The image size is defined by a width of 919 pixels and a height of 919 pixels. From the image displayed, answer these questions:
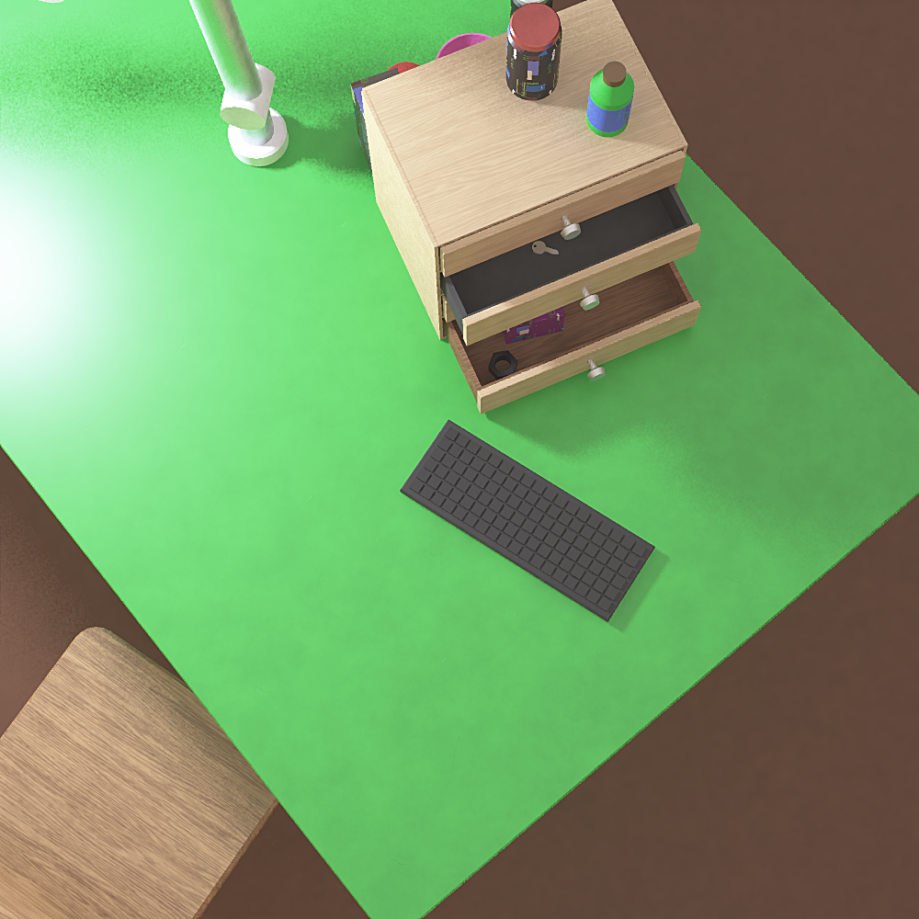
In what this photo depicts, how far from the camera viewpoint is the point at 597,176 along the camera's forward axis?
219.1 centimetres

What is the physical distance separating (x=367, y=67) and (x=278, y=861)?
1.471 metres

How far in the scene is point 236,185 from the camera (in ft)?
8.441

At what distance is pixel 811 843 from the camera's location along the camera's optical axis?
122.00 inches

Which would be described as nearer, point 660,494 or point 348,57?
point 660,494

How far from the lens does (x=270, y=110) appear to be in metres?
2.570

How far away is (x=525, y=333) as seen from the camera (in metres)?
2.457

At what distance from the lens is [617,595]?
7.766 feet

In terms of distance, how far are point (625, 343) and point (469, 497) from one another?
0.324 meters

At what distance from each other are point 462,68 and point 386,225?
0.373 m

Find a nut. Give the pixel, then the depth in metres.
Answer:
(502, 357), 2.463 metres

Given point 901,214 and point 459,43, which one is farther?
point 901,214

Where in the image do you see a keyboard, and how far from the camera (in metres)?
(527, 520), 2.397 metres

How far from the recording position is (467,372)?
2426mm

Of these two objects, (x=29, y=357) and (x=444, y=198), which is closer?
(x=444, y=198)

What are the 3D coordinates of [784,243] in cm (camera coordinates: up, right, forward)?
(45.0, 67.8, 344.5)

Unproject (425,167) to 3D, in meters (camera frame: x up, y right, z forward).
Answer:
(0.389, -0.045, 2.198)

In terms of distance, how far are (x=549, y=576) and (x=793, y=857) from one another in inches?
41.15

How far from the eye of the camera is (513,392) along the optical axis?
7.949ft
